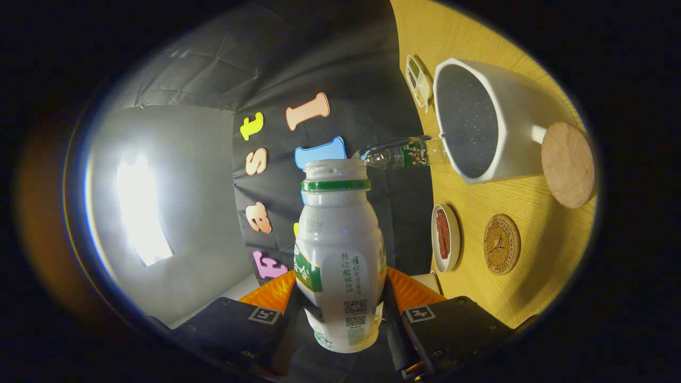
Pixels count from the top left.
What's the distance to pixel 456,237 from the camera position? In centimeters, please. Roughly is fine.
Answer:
29 cm
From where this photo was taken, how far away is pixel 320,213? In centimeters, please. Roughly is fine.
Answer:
9 cm
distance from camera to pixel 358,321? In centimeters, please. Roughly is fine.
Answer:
9 cm
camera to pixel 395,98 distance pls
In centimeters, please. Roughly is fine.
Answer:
68 cm
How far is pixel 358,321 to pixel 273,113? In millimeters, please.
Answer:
1245 mm
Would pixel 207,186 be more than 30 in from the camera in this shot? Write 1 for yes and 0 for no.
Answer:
1
